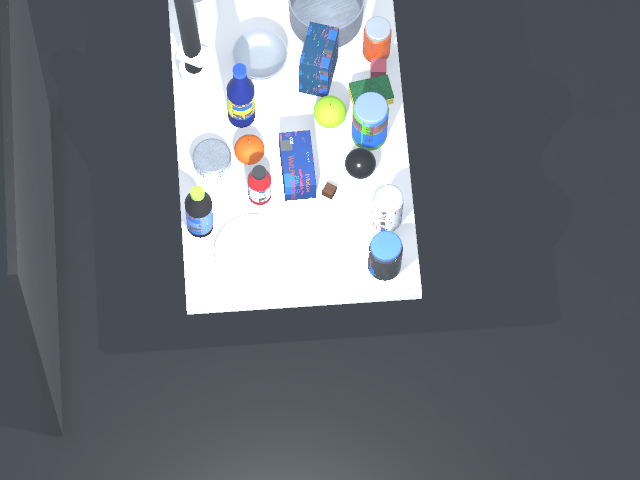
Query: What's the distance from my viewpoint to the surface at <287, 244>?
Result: 5.33 meters
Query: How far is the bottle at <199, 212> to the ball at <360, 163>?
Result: 0.38 meters
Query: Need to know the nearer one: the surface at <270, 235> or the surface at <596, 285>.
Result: the surface at <270, 235>
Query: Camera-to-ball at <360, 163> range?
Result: 5.35 meters
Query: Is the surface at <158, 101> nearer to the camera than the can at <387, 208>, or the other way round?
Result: the can at <387, 208>
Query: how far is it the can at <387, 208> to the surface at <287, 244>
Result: 0.24 meters
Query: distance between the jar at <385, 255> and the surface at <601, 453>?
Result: 1.07 meters
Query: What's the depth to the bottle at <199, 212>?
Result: 5.23 meters
